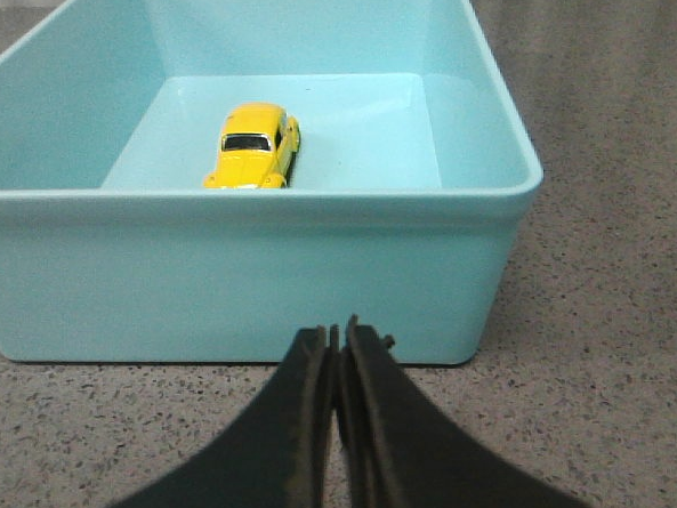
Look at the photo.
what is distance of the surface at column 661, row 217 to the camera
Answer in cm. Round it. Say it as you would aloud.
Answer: Thirty-three centimetres.
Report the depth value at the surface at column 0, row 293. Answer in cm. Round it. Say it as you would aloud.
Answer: Twenty-two centimetres.
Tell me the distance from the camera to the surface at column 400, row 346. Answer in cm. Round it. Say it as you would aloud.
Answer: Twenty-four centimetres.
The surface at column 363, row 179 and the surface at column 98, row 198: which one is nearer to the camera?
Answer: The surface at column 98, row 198.
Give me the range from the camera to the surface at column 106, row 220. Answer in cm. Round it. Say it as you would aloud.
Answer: Nineteen centimetres.
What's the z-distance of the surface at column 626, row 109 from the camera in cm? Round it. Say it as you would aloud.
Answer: Forty-two centimetres.
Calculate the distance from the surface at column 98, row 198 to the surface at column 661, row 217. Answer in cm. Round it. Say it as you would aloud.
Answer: Thirty centimetres.
